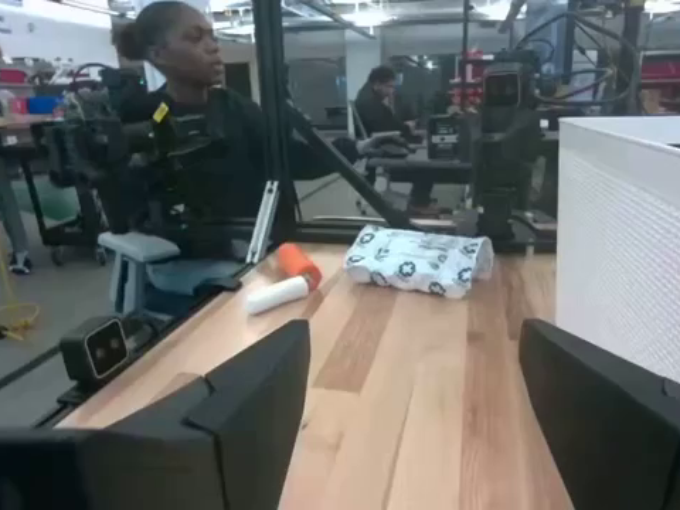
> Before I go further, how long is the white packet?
~20.2 cm
